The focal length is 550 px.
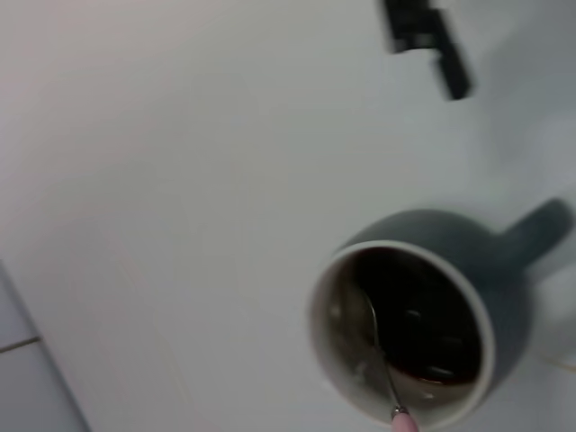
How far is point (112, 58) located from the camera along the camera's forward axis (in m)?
0.368

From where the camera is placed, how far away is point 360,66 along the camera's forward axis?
0.960 ft

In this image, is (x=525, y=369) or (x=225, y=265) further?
(x=225, y=265)

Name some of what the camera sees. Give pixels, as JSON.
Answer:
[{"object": "cup", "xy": [490, 269]}]

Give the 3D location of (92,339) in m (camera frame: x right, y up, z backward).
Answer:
(-0.143, -0.092, -0.416)

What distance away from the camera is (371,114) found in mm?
294

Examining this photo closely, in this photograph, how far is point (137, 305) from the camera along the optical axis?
390mm

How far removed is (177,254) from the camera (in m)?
0.367

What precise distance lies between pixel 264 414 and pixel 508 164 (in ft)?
0.697

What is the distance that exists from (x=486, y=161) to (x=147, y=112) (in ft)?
0.701

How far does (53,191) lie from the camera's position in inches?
16.23

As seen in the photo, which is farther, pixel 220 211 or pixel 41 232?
pixel 41 232

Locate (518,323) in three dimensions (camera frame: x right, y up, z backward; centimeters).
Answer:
(11.4, -5.1, -26.7)

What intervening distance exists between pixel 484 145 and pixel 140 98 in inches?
8.55

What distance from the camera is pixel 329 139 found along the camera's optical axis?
30.6cm

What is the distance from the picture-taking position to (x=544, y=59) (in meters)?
0.253

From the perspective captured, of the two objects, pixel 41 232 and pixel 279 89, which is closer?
pixel 279 89
